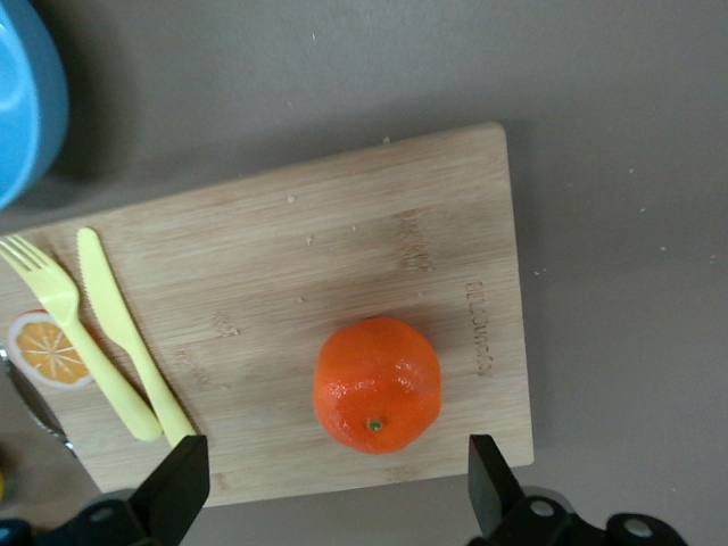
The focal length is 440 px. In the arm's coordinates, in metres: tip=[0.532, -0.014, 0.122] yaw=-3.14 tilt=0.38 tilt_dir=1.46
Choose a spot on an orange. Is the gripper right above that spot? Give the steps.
Orange: pixel (378, 383)
Going straight down, the gripper lands at: (357, 301)
Error right in the picture ≈ 0.014 m
Error up in the picture ≈ -0.017 m
Picture right, in the arm's axes = (cos(yaw), sin(yaw)) = (cos(-3.14), sin(-3.14)) = (-1.000, -0.002)
Picture up, in the arm's axes = (-sin(yaw), cos(yaw)) = (0.002, -1.000)
Move = error right × picture right + error up × picture up = 0.014 × (-1.000, -0.002) + (-0.017) × (0.002, -1.000) = (-0.014, 0.017) m
Goal = tip + move = (0.532, -0.014) + (-0.014, 0.017) = (0.518, 0.003) m
Length of the move = √((-0.014)² + 0.017²) = 0.022 m
Lined up (within 0.02 m)? 0.022 ≥ 0.02, so no
